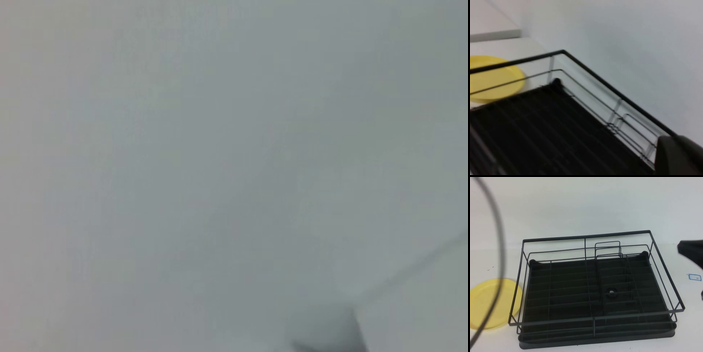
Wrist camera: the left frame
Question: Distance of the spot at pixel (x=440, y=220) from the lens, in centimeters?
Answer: Close to 65.7 cm.

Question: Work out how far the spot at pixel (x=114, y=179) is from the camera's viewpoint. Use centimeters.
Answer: Roughly 54.6 cm from the viewpoint.

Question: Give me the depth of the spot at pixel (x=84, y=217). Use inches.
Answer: That's 22.2 in.

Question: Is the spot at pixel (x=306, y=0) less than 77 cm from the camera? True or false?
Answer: true

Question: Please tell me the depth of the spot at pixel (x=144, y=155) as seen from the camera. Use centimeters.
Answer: That's 53.6 cm.

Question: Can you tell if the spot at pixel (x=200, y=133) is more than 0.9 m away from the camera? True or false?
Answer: false

